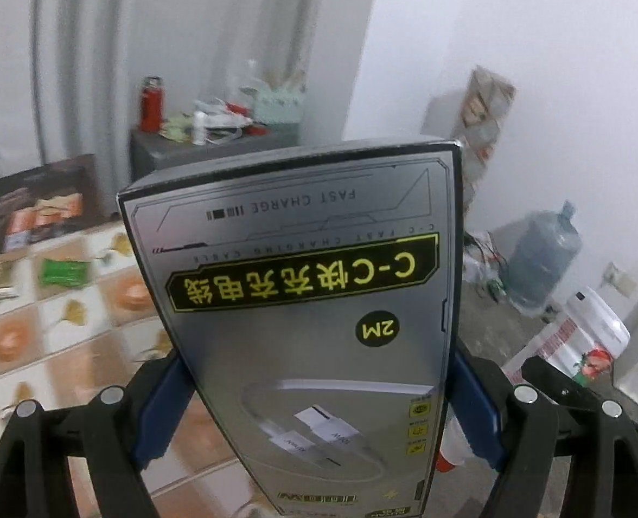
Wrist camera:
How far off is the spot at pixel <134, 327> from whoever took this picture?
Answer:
35.0 cm
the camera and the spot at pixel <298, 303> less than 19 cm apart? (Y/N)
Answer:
Y
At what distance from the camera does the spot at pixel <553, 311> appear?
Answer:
126.3 cm
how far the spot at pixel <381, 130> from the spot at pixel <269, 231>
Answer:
140.2 cm
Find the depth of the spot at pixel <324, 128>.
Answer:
125.8 cm
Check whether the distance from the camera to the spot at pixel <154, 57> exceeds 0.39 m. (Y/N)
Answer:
Y
